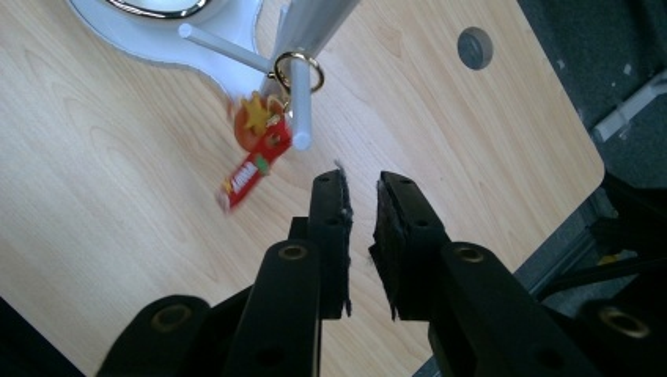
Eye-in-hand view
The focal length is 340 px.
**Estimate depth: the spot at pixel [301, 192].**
Maybe 34.3 centimeters.

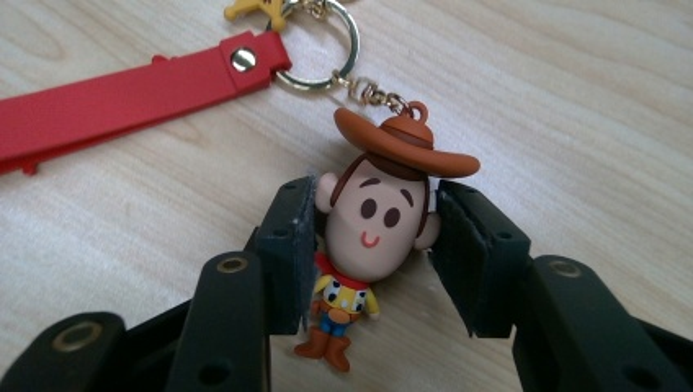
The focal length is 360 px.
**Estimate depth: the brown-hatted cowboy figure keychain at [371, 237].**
Maybe 8.0 centimeters.

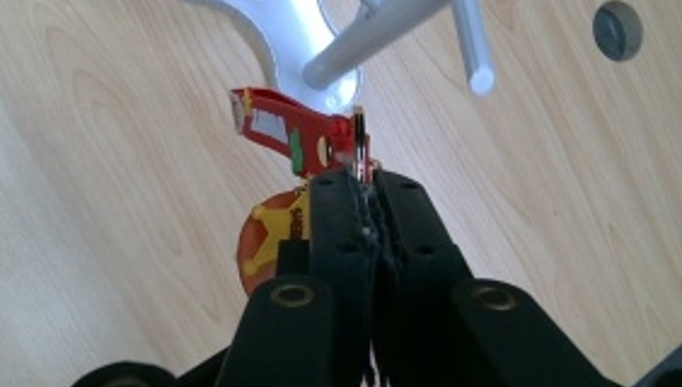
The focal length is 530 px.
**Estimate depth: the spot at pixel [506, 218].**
Maybe 39.5 centimeters.

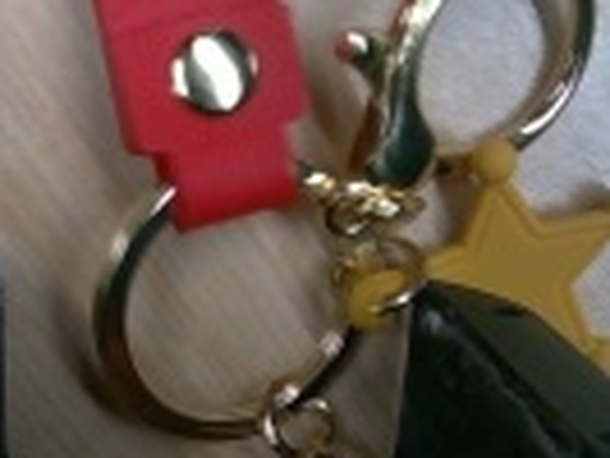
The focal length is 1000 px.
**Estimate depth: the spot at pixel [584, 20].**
Maybe 10.6 centimeters.

